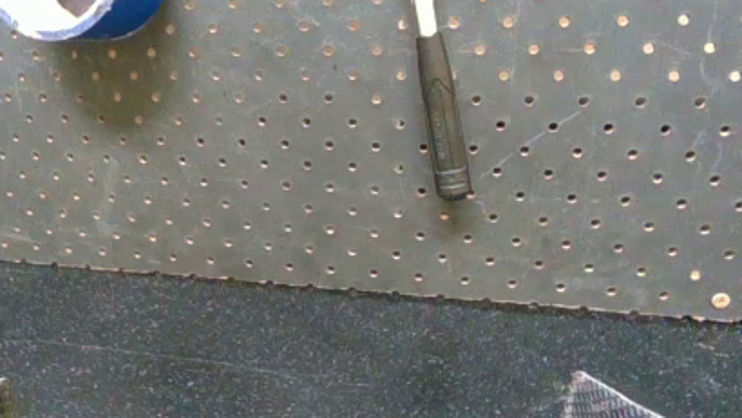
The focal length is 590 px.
Which way is the pegboard at 198,149 from the gripper, left or right?
A. left
B. right
-> A
How far must I push the gripper forward so the fingertips line up with the hammer at 440,98?
A. 22.5 cm
B. 10.8 cm
C. 5.2 cm
-> A
Where's the hammer at 440,98 relative to the claw, left or right?
A. left
B. right
-> B
Determine the axial distance between the fingertips and the pegboard at 198,149.
A. 25.5 cm
B. 37.1 cm
C. 17.5 cm
-> A
